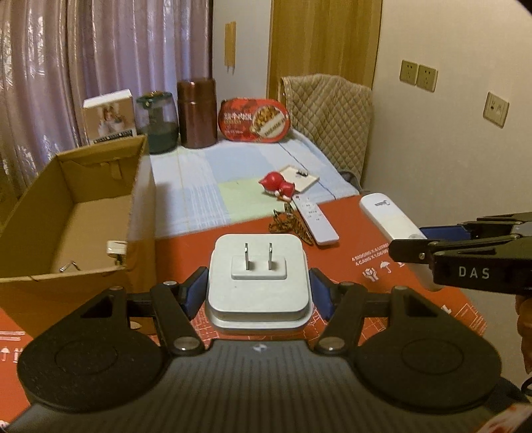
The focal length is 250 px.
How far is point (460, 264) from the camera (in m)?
0.11
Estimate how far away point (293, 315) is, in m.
0.12
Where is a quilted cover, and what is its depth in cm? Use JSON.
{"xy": [331, 109], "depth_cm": 82.8}
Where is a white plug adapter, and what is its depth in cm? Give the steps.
Position in the image: (259, 284)
Endpoints: (208, 284), (309, 283)
Span in pixels = √((309 − 208)² + (284 − 283)²) = 101 px
True span ≈ 5.3 cm
Depth = focal length × true span / span in pixels = 250 × 5.3 / 101 = 13.1 cm
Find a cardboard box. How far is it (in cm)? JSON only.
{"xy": [95, 194], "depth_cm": 45.5}
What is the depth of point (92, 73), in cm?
102.9
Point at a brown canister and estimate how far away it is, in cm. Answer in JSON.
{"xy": [196, 95], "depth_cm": 59.6}
